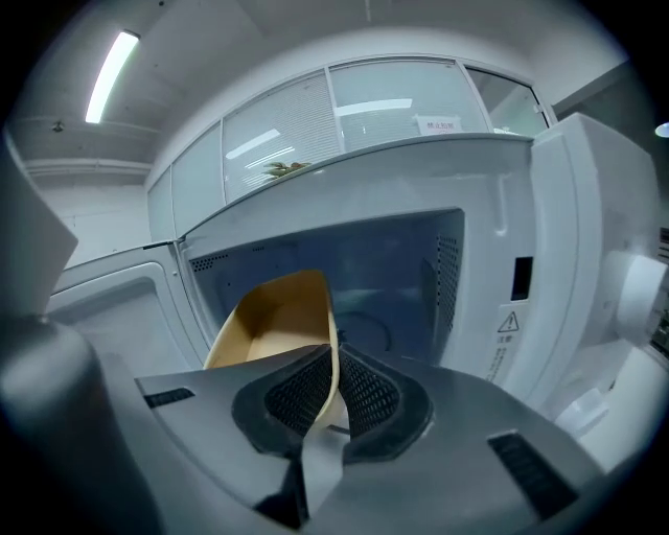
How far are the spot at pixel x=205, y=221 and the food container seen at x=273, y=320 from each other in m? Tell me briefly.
roughly 0.13 m
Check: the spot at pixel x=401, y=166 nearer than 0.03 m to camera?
nope
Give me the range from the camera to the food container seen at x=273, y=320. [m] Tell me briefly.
Approximately 0.18 m.
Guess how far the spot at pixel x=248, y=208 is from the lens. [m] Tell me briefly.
0.10 m.
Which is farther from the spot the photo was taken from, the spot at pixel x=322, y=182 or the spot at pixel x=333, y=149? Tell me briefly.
The spot at pixel x=333, y=149, I'd say.
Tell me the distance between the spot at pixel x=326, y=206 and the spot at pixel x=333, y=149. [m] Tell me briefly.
They're about 1.13 m apart.
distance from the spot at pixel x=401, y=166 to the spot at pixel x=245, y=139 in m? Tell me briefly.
I get 1.65 m.
